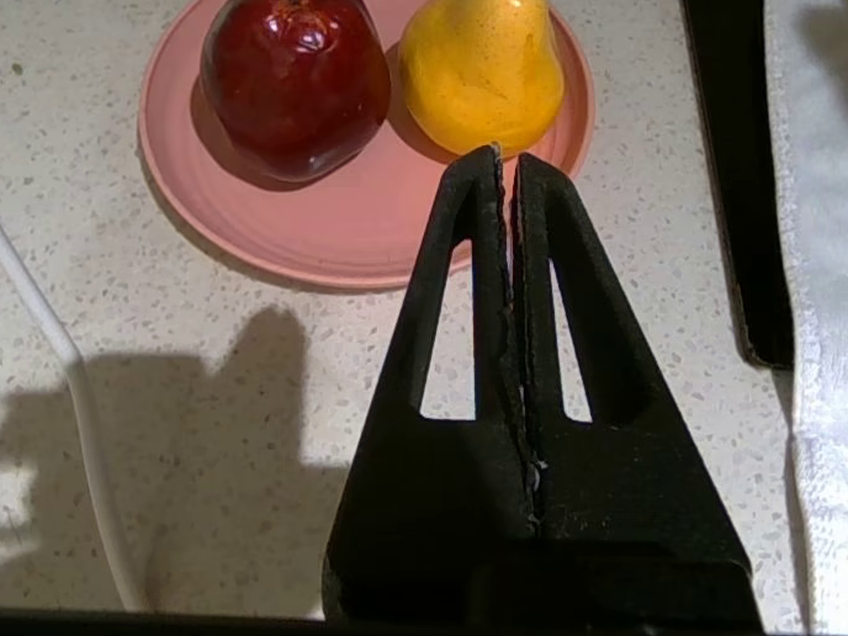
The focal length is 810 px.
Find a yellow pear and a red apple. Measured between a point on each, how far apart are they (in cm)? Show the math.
Yellow pear: at (480, 61), depth ≈ 31.5 cm
Red apple: at (293, 54), depth ≈ 29.5 cm
Difference across the image ≈ 7.0 cm
Depth difference = 31.5 - 29.5 = 2.0 cm
Total distance = √(difference across the image² + depth difference²) = √(7.0² + 2.0²) = 7.3 cm
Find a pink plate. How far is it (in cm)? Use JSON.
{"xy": [332, 231], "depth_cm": 34.3}
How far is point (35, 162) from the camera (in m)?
0.362
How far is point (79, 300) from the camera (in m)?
0.328
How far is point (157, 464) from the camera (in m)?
0.294
